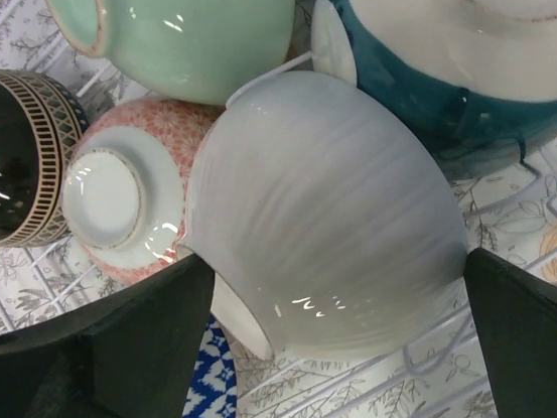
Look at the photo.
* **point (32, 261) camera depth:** 35.4 cm
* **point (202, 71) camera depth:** 18.0 cm
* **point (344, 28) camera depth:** 13.5 cm
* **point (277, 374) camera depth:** 27.9 cm
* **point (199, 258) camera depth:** 13.8 cm
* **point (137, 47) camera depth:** 17.4 cm
